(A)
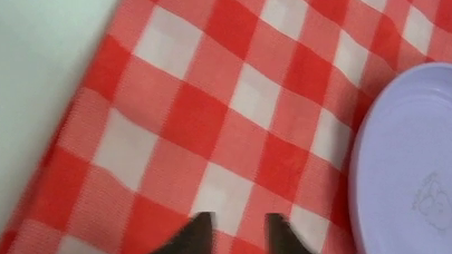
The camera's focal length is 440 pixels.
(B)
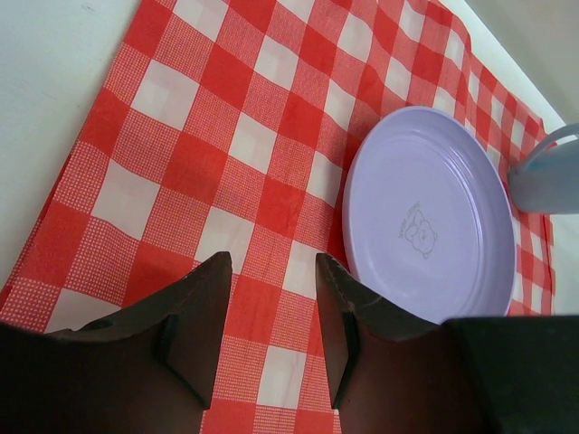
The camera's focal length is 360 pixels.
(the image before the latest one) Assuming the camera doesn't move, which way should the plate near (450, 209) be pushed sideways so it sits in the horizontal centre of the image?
left
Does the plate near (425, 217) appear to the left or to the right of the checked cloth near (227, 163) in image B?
right
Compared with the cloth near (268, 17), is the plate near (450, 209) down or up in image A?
down
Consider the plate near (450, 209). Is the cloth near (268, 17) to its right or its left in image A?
left
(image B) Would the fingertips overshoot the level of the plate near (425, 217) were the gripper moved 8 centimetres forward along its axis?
no
